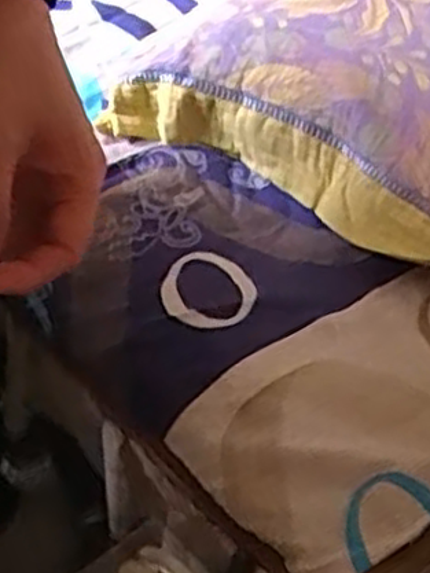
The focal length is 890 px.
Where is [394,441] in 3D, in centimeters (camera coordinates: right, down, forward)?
(12.0, 10.4, 58.7)

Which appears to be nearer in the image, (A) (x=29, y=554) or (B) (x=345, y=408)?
(B) (x=345, y=408)

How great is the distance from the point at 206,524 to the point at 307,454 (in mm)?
99

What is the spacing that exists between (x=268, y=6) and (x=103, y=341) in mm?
331

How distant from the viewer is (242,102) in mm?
770

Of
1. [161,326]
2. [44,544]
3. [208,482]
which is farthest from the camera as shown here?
[44,544]

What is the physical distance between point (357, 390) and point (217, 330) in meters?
0.112

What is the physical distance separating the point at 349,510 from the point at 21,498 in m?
0.595

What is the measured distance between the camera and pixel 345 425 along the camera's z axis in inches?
23.64

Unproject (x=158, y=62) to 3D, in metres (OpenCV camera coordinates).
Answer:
(-0.048, -0.193, 0.798)

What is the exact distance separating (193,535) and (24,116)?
0.381 m

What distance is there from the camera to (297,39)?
766mm

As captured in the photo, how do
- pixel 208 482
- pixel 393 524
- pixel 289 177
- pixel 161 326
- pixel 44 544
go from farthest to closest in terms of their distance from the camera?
pixel 44 544 > pixel 289 177 > pixel 161 326 > pixel 208 482 > pixel 393 524

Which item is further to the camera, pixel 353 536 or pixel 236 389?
pixel 236 389

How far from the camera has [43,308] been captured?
0.723 m

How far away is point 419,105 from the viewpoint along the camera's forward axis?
0.727 metres

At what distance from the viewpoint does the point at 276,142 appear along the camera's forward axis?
2.519 feet

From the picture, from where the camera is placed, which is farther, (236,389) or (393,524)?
(236,389)

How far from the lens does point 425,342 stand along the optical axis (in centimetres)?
65.2

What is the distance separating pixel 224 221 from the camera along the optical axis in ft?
2.478

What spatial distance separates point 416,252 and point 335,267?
0.246ft

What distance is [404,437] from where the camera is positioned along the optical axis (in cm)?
58.9

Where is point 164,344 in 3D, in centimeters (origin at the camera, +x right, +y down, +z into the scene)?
(-3.8, 4.4, 67.2)
